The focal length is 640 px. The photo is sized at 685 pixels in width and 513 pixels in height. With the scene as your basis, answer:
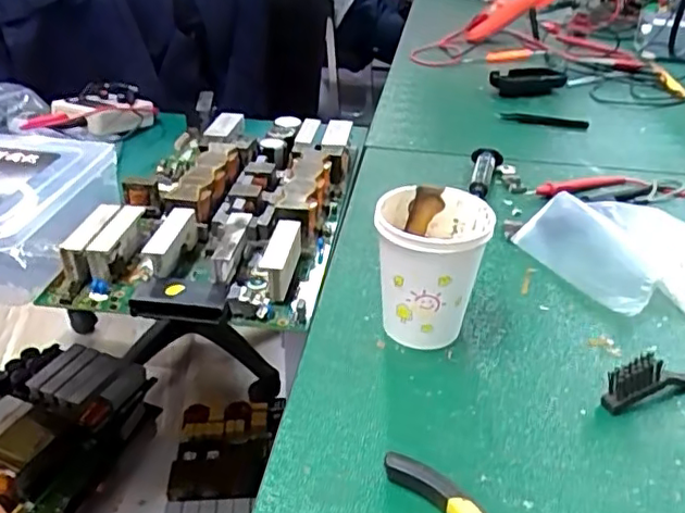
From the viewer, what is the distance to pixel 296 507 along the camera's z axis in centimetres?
32.4

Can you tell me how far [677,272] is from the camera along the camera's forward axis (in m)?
0.531

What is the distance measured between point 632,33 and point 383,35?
50.87 inches

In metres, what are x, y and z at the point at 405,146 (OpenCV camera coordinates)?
(0.071, -0.125, 0.729)

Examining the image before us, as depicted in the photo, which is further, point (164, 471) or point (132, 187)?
point (164, 471)

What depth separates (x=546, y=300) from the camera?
47.9 centimetres

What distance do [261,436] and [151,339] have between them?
2.055 feet

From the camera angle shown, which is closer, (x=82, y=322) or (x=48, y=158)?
(x=48, y=158)

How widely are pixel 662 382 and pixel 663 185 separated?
0.329 meters

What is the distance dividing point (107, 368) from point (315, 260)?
63.4cm

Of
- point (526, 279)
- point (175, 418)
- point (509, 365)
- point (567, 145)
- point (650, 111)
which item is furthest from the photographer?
point (175, 418)

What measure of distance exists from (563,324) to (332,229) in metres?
0.210

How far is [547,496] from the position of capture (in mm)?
330

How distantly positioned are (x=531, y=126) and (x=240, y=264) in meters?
0.459

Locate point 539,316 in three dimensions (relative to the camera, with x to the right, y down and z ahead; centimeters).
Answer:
(14.2, 4.3, 46.2)

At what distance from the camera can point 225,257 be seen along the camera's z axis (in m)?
0.459

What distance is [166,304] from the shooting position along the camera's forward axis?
43.8cm

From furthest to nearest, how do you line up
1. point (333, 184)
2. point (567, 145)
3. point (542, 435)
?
point (567, 145) → point (333, 184) → point (542, 435)

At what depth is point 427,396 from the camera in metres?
0.391

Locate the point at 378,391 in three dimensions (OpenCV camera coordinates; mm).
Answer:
(22, 83, 396)

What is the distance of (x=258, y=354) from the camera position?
144.0 centimetres

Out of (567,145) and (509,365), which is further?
(567,145)

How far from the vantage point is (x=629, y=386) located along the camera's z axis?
0.375 metres
